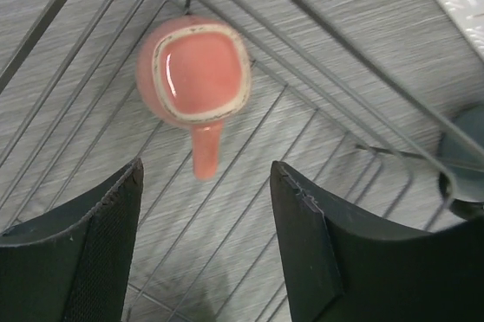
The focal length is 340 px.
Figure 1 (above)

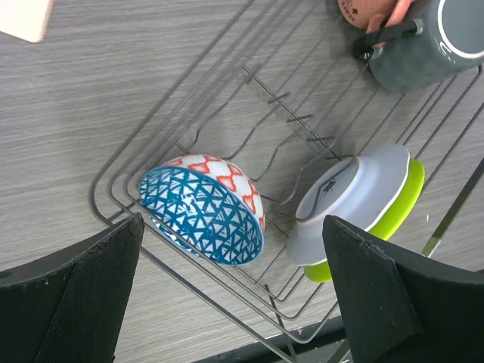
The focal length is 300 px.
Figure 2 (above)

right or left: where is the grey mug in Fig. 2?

right

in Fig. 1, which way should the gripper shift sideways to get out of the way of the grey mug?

left

